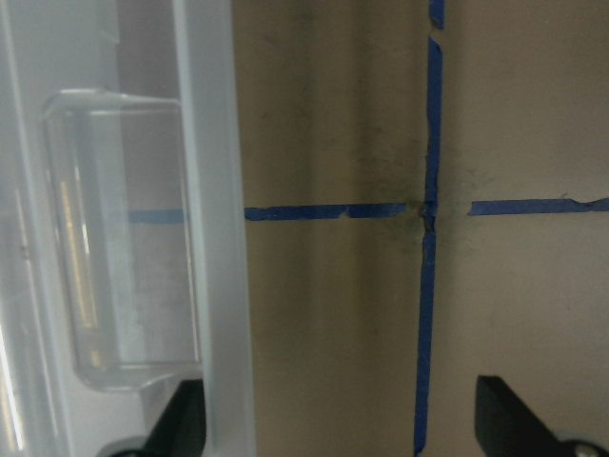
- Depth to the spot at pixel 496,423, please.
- 13.1 cm from the camera.
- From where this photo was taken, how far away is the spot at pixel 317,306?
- That's 32.3 cm.
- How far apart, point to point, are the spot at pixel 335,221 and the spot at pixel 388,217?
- Estimated: 3.8 cm.
